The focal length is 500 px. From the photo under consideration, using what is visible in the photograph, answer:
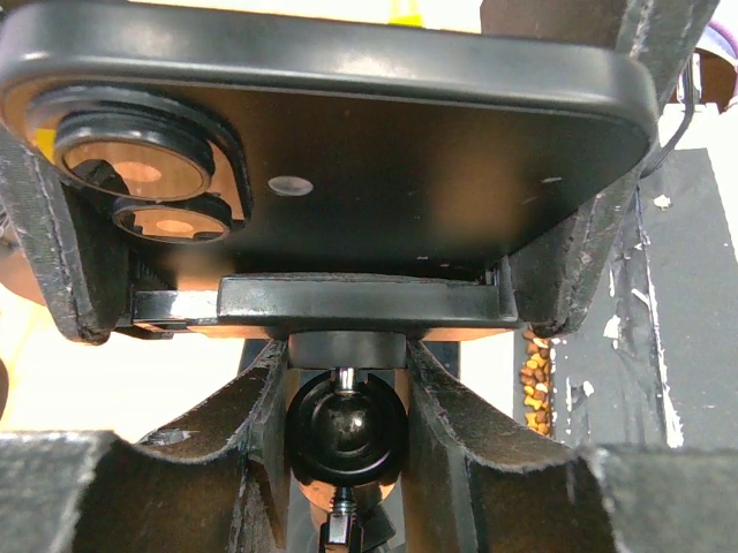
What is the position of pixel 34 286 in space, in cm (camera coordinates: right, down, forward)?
(-24.4, 0.7, 35.4)

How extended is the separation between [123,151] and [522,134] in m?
0.045

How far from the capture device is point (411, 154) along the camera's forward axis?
6.2cm

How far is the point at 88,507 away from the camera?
0.102ft

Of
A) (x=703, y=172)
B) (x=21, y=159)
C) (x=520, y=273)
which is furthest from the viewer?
(x=703, y=172)

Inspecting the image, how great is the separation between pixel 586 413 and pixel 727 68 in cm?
32.1

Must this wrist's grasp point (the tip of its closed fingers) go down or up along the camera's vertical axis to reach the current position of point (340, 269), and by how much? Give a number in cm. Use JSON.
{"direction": "up", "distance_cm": 2.0}

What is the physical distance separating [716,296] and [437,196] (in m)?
0.322

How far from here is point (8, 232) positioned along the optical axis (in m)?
0.381

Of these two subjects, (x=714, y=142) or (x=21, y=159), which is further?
(x=714, y=142)

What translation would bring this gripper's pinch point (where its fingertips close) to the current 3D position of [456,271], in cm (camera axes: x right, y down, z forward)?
(2.3, -2.0, -4.7)

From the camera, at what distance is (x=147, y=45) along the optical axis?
0.156 feet

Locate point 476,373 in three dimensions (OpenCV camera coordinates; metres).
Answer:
(0.067, 0.061, 0.314)

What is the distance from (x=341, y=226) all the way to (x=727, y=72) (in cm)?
47.0

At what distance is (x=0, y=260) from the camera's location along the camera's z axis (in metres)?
0.359

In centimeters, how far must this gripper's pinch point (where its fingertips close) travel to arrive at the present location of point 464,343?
18.9

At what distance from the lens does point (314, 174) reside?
6.6 centimetres

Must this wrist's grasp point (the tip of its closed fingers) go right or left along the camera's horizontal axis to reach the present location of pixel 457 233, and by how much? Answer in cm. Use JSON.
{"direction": "right", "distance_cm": 2.0}

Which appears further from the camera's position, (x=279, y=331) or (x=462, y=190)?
(x=279, y=331)

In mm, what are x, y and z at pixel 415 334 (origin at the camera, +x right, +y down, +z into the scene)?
(10, 13, 111)

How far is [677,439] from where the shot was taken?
27.8 centimetres

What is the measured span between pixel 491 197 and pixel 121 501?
5.9 cm

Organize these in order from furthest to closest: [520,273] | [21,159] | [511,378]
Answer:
[511,378]
[520,273]
[21,159]

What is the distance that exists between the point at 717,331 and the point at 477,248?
290 mm

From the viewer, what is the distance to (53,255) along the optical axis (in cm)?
7.1

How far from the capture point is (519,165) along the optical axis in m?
0.065

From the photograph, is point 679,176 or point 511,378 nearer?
point 511,378
